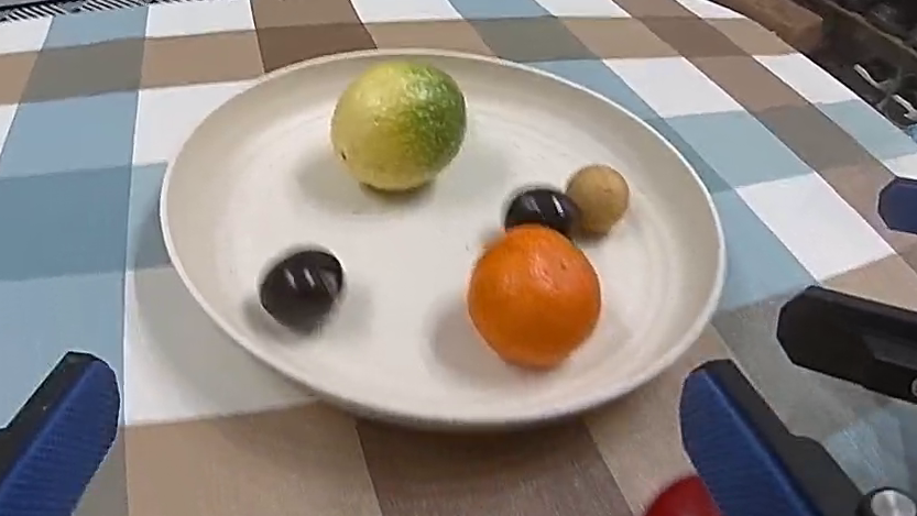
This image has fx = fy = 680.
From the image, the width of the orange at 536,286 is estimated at 0.039 m.
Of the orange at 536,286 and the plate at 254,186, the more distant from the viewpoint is the plate.
